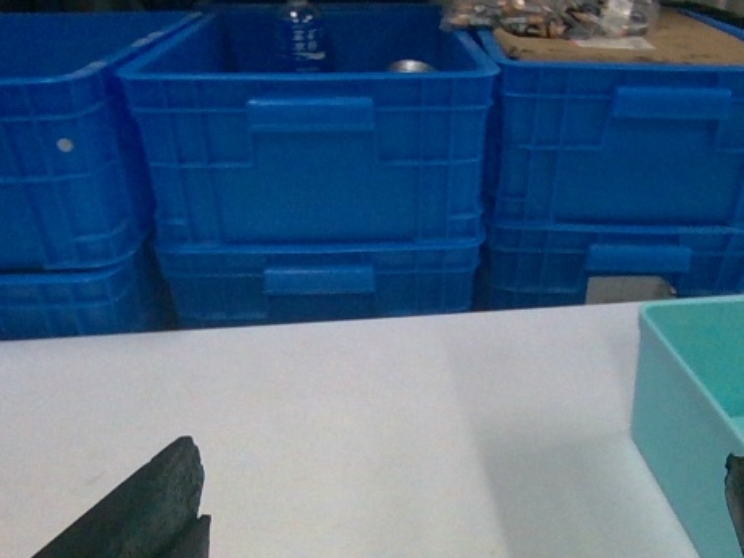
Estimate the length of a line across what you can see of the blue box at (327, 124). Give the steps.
Real size ≈ 29.1 cm
Opposite edges: (140, 127), (484, 122)
Size in pixels = √((484 - 140)² + (127 - 122)²) = 344 px
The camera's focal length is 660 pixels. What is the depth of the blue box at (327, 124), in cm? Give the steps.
Distance = focal length · real size / size in pixels = 660 · 29.1 / 344 = 55.8 cm
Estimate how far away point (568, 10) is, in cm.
76.8
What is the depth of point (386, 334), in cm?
57.4
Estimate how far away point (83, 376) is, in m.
0.521
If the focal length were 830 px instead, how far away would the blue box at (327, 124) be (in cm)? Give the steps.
Distance = focal length · real size / size in pixels = 830 · 29.1 / 344 = 70.2 cm
